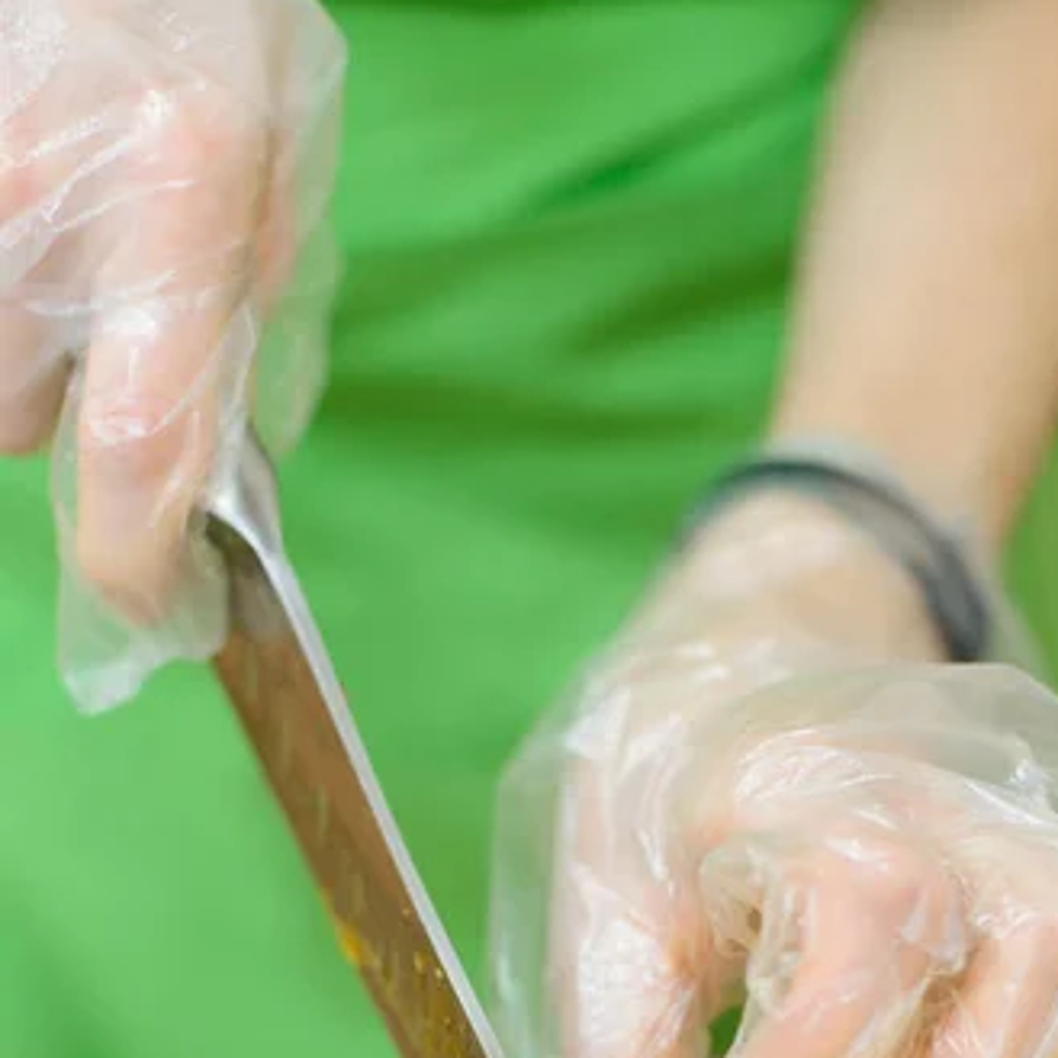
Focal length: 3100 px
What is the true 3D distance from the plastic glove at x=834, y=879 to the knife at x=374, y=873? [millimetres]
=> About 73 millimetres apart.
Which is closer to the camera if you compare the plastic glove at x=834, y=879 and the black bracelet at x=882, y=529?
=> The plastic glove is in front.
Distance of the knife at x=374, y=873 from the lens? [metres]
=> 0.486 metres.
